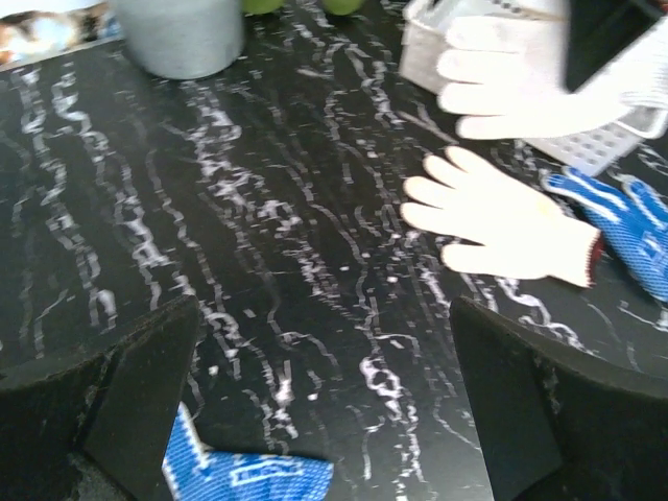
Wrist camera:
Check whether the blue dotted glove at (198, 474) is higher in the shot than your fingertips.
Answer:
no
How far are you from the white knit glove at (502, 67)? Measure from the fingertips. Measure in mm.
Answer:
307
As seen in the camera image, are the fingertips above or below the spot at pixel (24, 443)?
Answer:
above
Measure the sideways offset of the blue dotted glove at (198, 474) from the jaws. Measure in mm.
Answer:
97 left
